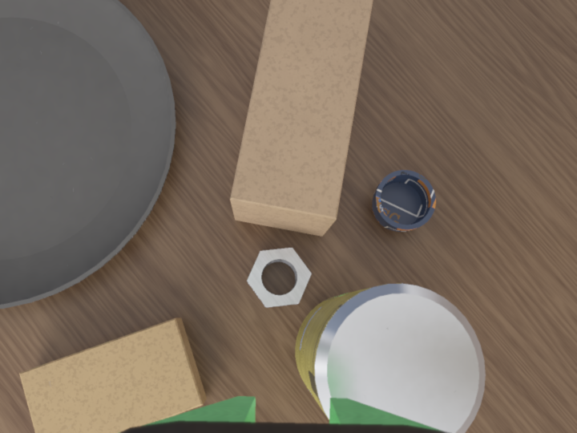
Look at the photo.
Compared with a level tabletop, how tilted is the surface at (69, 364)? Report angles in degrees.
0
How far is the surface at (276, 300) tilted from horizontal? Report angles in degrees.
0
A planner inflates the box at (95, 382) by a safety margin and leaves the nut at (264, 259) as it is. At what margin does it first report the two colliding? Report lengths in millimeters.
44
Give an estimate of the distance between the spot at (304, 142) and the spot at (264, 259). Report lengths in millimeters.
75
